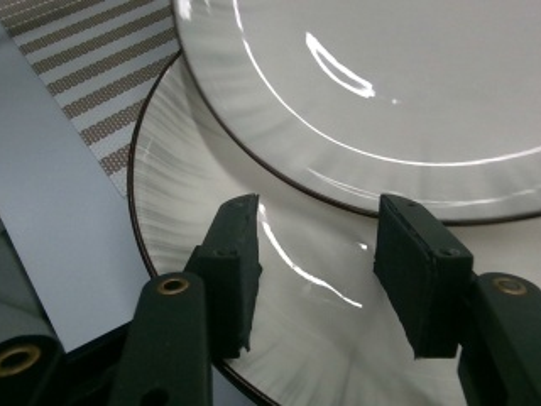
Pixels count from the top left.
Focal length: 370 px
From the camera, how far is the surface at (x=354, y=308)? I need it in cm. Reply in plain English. I'd estimate 10.5 cm.
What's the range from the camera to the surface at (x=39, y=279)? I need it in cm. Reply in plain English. About 13.6 cm from the camera.
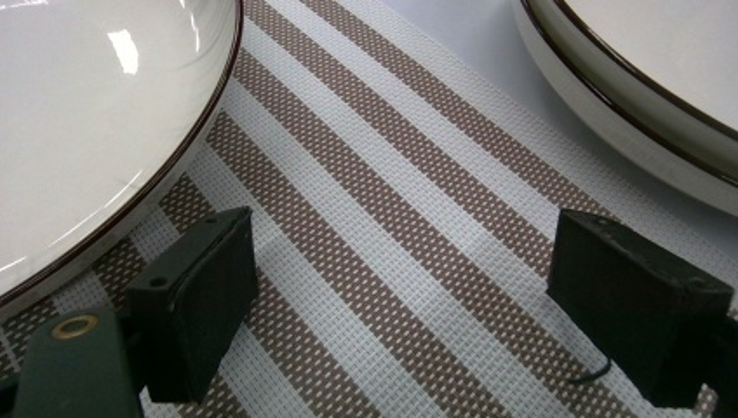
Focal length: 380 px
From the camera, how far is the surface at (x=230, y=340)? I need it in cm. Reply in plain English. I'd estimate 7.6 cm.
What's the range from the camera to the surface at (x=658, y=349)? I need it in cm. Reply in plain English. About 6.2 cm from the camera.
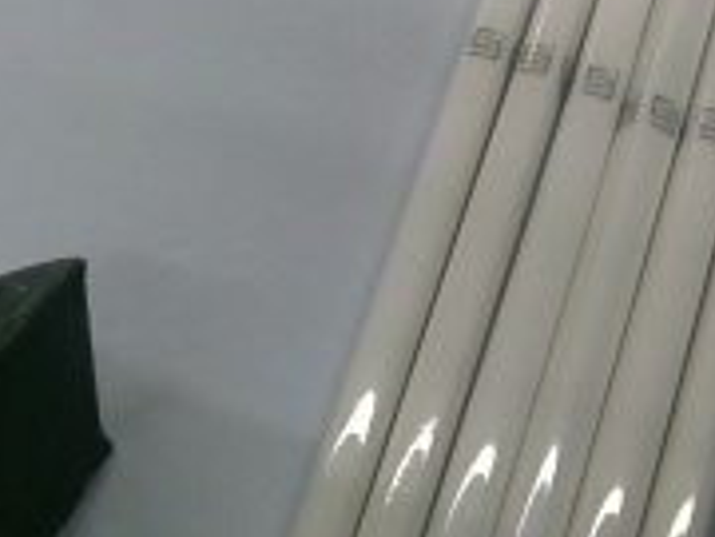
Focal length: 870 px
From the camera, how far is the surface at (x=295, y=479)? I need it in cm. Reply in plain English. I'd estimate 10.0 cm.
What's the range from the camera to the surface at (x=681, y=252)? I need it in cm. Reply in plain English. About 10.5 cm from the camera.
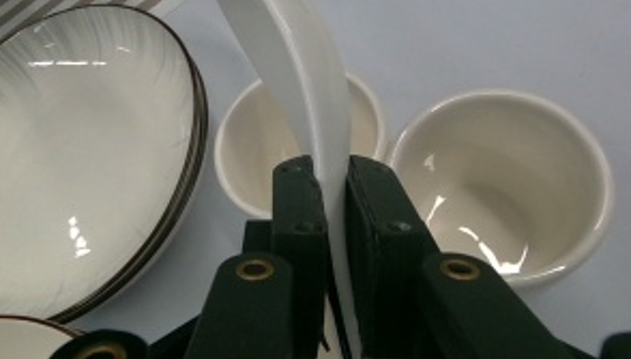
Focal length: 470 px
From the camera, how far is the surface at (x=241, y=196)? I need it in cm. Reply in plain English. I'd estimate 16.2 cm.
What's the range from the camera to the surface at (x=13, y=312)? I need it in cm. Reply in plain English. About 21.1 cm from the camera.
